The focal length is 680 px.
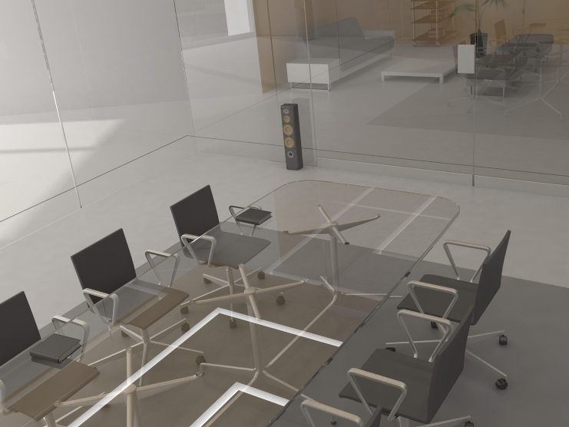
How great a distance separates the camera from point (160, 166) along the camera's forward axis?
7.81 metres

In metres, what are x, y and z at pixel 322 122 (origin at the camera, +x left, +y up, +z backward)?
(-0.40, 0.95, -7.13)

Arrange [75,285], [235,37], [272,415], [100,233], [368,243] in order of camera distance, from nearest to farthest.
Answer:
[272,415], [368,243], [75,285], [100,233], [235,37]

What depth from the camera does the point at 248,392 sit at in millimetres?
2819

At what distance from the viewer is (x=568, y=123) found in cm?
579

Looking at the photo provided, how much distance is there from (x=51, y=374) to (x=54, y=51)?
4.15 meters

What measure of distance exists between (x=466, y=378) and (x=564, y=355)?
619 millimetres

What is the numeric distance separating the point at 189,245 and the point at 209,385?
1.43m

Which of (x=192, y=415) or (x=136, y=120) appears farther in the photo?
(x=136, y=120)

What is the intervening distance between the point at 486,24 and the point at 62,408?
469 cm

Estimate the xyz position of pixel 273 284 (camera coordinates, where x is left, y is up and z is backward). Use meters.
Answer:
(0.06, -0.38, -3.63)

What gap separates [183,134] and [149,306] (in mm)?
4772

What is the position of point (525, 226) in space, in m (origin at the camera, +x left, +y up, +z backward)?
(-1.97, -0.10, -5.60)

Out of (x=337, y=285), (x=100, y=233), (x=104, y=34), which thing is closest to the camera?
(x=337, y=285)

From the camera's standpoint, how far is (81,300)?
16.9 feet

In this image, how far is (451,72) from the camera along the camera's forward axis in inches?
243

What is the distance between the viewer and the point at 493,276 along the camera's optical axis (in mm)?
3694

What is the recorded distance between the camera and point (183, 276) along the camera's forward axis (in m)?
3.80

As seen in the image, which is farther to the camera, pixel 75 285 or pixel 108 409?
pixel 75 285

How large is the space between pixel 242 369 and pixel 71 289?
2.80 m

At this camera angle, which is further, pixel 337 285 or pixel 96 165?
pixel 96 165

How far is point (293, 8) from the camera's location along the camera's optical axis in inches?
268

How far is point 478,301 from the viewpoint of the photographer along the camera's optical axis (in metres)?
3.57
